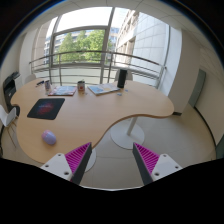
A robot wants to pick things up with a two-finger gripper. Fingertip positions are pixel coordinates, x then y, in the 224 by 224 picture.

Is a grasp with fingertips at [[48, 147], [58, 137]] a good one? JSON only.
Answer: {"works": false, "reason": "slips"}

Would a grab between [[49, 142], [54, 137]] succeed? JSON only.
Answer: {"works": false, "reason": "too_narrow"}

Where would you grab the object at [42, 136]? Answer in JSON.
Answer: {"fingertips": [[44, 143], [53, 132]]}

